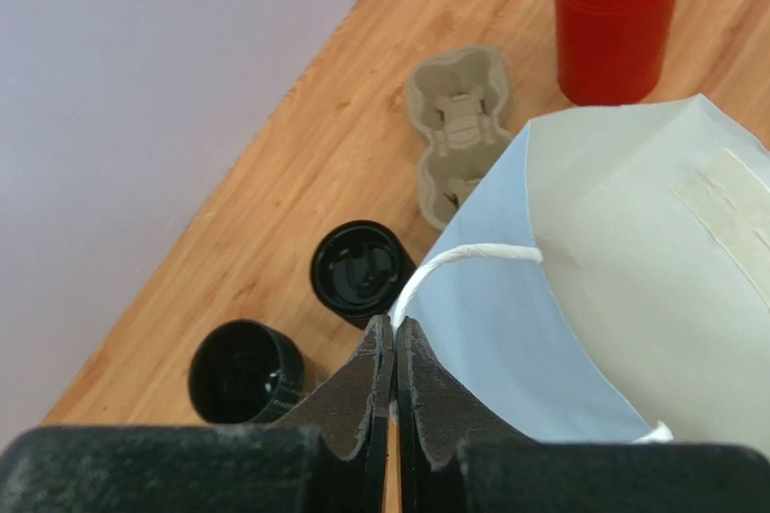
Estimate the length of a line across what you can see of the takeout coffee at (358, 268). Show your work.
Actual span ≈ 8.9 cm
Opposite edges: (330, 309), (387, 228)
Span in pixels = sqrt((387 - 330)^2 + (309 - 228)^2) = 99 px
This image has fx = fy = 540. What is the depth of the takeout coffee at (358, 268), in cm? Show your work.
Depth = focal length * actual span / span in pixels = 540 * 8.9 / 99 = 48.5 cm
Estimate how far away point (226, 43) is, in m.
0.60
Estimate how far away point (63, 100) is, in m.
0.49
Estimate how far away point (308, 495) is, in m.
0.03
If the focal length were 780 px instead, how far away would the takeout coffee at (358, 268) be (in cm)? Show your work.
Depth = focal length * actual span / span in pixels = 780 * 8.9 / 99 = 70.1 cm
